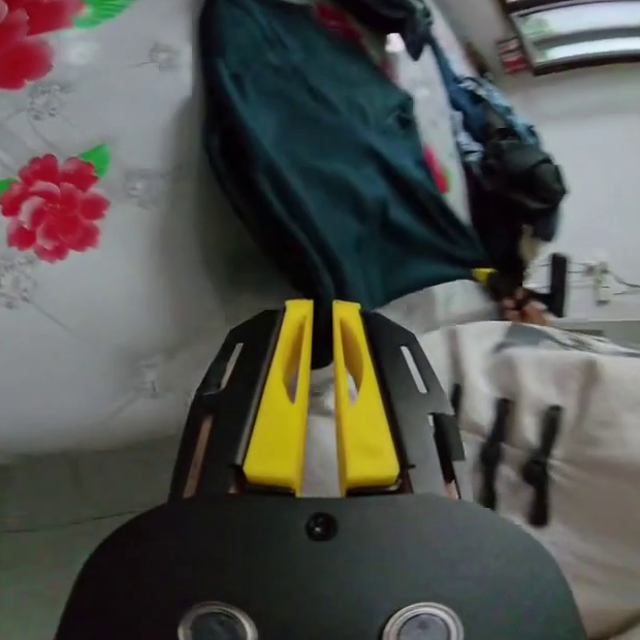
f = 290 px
Prompt: distance between the surface at <223, 192> and the surface at <213, 269>? (Unit: m) Number only.
Response: 0.075

Prompt: what depth is the surface at <213, 269> at
(Unit: m) Number only.
Response: 0.249

Prompt: Need depth of the surface at <581, 262> from the camera. (Unit: m) Number only.
Response: 1.640

Prompt: Tell me the distance from the camera to the surface at <575, 186>. (Unit: m) Number only.
Response: 1.526

Prompt: If you stretched a string from the surface at <425, 77> straight to the surface at <127, 126>, how long would it be? (Unit: m) Number only.
Response: 0.926

Prompt: Depth estimate for the surface at <127, 126>, please. (Unit: m) Number only.
Response: 0.184

Prompt: depth from camera for the surface at <425, 77>
(Unit: m) Number only.
Response: 0.682

Prompt: Less than 0.1 meters between the lens and the surface at <214, 236>?
Response: No

